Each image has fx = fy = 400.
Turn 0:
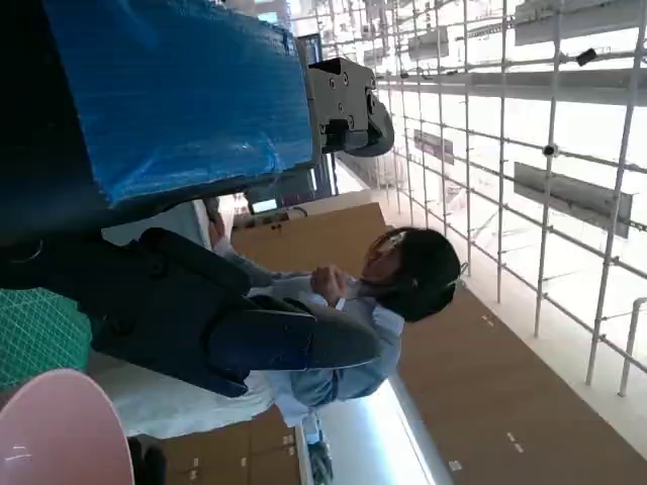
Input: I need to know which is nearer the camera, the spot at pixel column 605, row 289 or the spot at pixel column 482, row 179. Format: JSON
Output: {"value": "spot at pixel column 605, row 289"}
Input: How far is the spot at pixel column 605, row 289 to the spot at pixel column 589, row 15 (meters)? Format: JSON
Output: {"value_m": 1.72}
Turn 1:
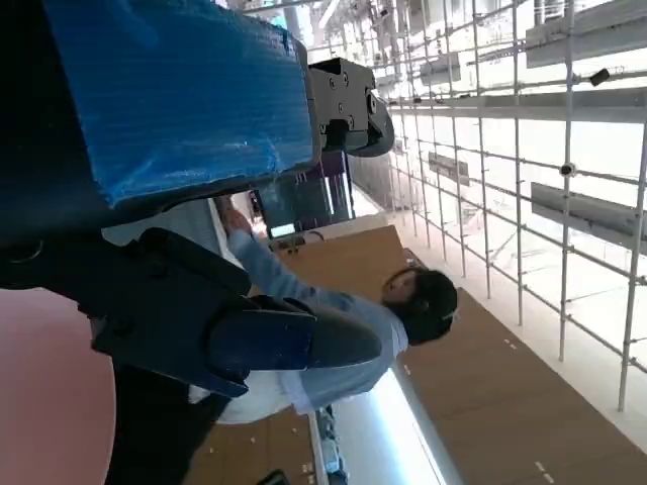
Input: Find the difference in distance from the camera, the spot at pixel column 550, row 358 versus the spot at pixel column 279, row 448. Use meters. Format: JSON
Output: {"value_m": 0.50}
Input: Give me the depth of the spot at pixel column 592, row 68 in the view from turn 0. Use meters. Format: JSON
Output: {"value_m": 2.42}
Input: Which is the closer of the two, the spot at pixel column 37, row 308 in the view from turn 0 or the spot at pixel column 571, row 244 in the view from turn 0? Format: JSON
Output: {"value": "spot at pixel column 37, row 308 in the view from turn 0"}
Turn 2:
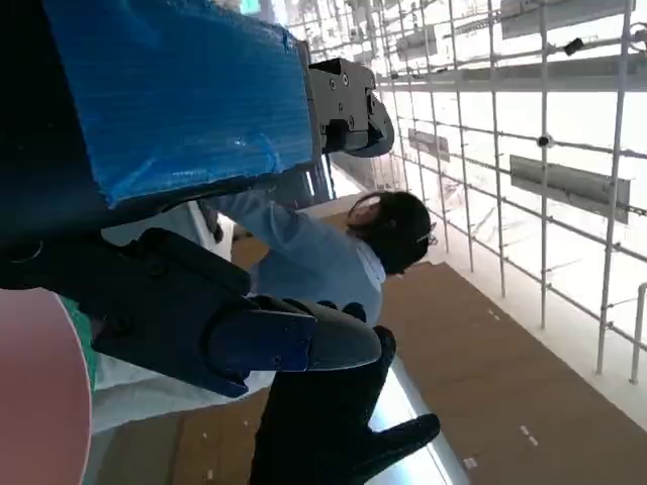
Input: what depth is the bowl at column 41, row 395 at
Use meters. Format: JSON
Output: {"value_m": 0.30}
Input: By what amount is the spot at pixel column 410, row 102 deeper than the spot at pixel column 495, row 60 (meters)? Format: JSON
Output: {"value_m": 1.39}
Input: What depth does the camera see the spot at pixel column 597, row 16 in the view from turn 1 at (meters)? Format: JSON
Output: {"value_m": 2.33}
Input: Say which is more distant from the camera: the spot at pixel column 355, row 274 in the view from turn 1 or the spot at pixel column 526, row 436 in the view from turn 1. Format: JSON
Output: {"value": "spot at pixel column 355, row 274 in the view from turn 1"}
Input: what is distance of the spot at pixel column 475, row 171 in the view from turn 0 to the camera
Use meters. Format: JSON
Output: {"value_m": 3.89}
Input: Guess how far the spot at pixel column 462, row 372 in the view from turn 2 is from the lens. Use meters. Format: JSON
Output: {"value_m": 2.55}
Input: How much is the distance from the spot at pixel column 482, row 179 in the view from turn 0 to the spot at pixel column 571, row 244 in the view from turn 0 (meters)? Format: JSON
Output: {"value_m": 1.13}
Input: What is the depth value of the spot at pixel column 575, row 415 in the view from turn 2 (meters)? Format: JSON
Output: {"value_m": 2.14}
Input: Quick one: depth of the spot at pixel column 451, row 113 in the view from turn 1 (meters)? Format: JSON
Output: {"value_m": 4.14}
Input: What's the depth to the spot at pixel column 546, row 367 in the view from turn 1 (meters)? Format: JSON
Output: {"value_m": 2.66}
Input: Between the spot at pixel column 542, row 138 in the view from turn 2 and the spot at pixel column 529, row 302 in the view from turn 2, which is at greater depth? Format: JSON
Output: {"value": "spot at pixel column 529, row 302 in the view from turn 2"}
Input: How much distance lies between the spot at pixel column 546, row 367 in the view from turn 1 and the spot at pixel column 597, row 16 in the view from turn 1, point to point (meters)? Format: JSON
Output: {"value_m": 2.21}
